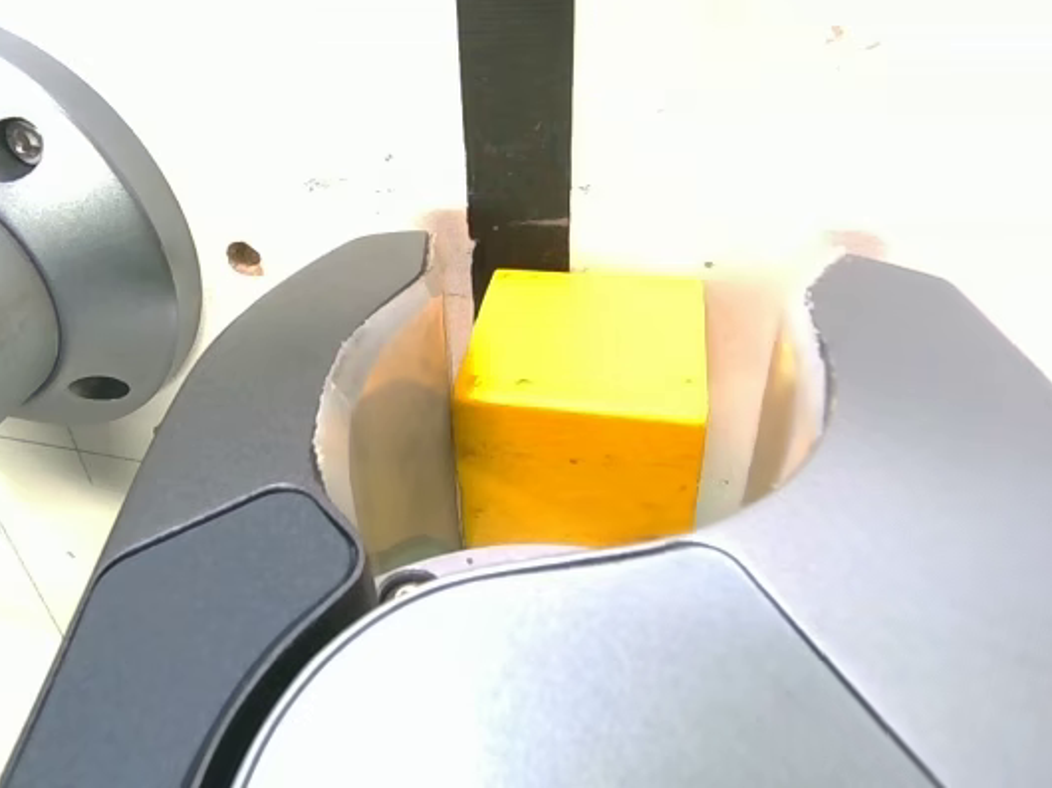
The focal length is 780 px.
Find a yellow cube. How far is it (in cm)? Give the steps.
Position in the image: (582, 386)
Edges: (453, 407), (707, 407)
Span in pixels = 707 - 453 = 254 px
True span ≈ 3.8 cm
Depth = focal length · true span / span in pixels = 780 · 3.8 / 254 = 11.7 cm
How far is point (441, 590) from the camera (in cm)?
6.0
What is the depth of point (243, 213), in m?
0.17
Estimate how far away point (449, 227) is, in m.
0.15
